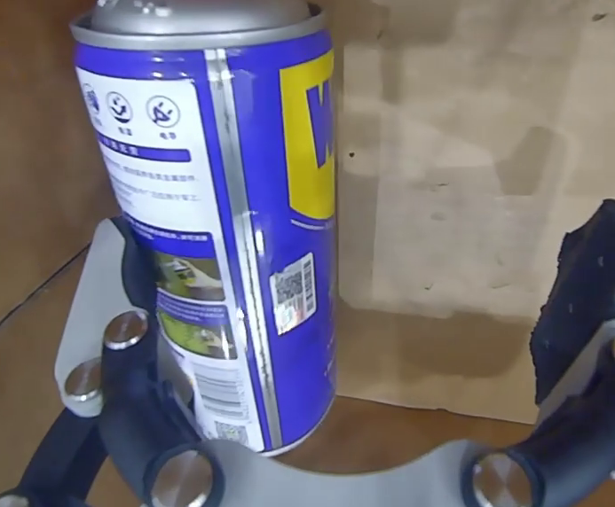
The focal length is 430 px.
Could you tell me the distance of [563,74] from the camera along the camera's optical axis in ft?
0.37

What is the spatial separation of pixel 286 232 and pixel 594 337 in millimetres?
71

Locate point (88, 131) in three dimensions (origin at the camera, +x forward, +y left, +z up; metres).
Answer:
(0.138, 0.070, 0.039)

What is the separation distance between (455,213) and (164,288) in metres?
0.10

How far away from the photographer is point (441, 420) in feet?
0.75

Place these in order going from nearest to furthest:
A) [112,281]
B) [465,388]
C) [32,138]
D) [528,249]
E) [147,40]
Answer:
[147,40], [112,281], [32,138], [528,249], [465,388]

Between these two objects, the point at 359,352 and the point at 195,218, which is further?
the point at 359,352

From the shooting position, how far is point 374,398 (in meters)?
0.24

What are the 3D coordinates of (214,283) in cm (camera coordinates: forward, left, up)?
(11.2, 2.4, -0.7)

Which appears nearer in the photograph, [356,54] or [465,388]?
[356,54]

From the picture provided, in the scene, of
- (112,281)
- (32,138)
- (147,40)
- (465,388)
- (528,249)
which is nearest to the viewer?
(147,40)

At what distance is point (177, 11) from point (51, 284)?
9.3 cm

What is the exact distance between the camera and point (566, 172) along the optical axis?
0.13m

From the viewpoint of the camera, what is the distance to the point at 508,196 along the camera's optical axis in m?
0.14

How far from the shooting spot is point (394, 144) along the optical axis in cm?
14.5

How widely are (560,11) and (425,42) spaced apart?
0.131 feet

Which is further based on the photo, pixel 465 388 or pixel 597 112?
pixel 465 388

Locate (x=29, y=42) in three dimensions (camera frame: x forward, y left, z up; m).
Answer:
(0.114, 0.076, 0.057)

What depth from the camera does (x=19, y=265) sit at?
124 millimetres

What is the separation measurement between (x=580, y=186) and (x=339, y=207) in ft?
0.29

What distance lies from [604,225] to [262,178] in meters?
0.07

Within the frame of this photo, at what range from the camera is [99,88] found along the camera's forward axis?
0.09m

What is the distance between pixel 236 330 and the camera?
122mm
